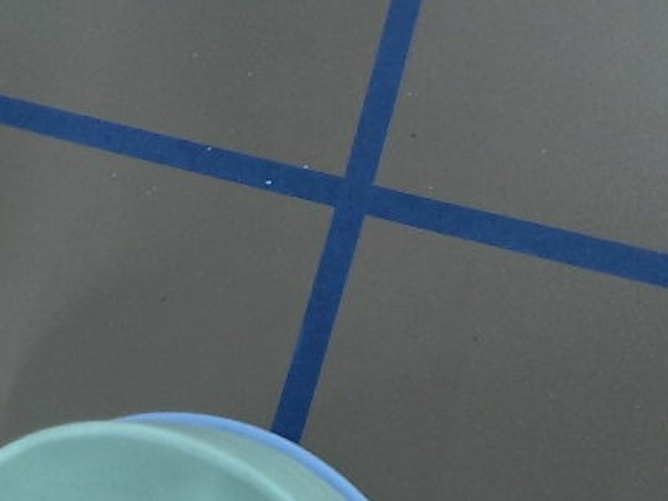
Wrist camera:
From where the picture was taken, the point at (301, 336) is about 24.0 centimetres away.
From the viewpoint of this photo, the point at (9, 104) is 27.2 centimetres away.
Judging by eye, the point at (296, 235) is 24.5 centimetres from the camera.
